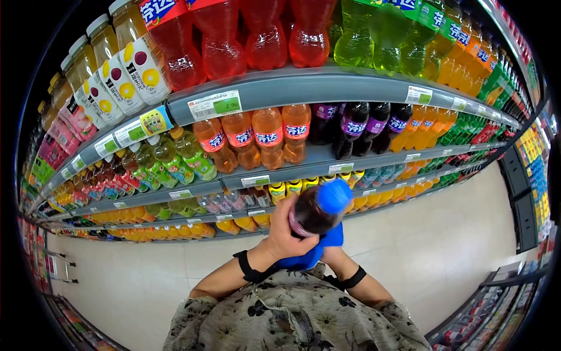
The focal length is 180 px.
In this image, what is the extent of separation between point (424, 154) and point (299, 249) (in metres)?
0.617

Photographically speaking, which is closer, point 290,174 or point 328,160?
point 328,160

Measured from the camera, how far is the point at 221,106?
0.241 m

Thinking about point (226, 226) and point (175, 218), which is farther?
point (226, 226)

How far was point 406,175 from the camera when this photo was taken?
2.671 feet

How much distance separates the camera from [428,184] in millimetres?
1032

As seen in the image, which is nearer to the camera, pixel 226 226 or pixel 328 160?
pixel 328 160

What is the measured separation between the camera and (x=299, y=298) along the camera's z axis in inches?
9.84

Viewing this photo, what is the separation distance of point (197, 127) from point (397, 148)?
58.6 cm

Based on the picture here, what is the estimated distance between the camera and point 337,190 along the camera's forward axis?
0.159 metres

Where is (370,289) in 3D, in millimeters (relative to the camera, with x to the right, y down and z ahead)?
(187, 248, 322)

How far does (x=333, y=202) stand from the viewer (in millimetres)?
160

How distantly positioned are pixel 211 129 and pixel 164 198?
35.0 centimetres

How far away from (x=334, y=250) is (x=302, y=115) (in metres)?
0.285

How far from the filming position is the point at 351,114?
0.363 metres

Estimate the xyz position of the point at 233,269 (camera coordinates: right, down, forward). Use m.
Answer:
(-0.115, 0.186, 0.331)

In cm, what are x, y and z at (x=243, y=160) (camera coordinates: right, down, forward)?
(-12.2, -5.2, 47.7)

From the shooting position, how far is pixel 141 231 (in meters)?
0.882

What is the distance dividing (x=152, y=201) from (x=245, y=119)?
50.0 centimetres

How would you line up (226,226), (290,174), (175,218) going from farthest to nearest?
(226,226) > (175,218) > (290,174)

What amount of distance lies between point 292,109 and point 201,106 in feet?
0.582

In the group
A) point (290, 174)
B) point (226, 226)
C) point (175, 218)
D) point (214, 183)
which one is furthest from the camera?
point (226, 226)

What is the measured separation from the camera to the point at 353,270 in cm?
34.5
